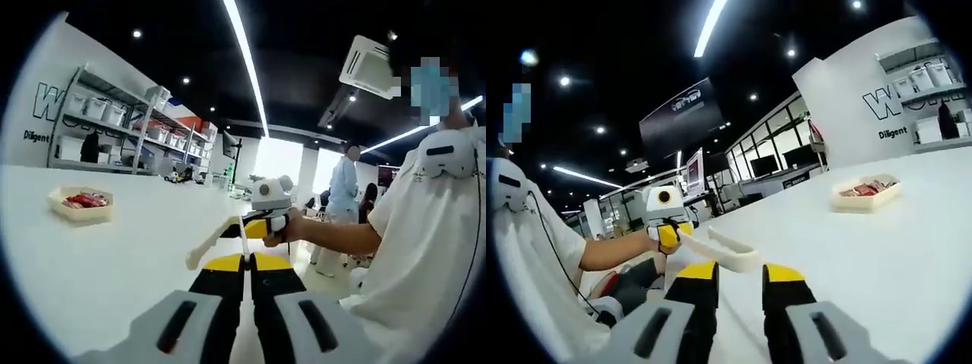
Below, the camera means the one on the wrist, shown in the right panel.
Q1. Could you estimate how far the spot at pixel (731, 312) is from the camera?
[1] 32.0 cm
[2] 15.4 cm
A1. [2]

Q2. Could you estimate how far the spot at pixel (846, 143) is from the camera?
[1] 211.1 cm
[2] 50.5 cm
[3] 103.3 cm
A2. [1]

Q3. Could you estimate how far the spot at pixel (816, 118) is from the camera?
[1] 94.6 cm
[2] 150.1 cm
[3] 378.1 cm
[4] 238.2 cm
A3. [4]

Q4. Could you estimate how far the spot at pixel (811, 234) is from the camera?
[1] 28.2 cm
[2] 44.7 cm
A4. [1]

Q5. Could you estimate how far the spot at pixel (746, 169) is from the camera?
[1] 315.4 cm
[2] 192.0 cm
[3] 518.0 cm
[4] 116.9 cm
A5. [3]

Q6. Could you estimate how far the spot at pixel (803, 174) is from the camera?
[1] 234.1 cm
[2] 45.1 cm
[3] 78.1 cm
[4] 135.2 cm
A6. [1]

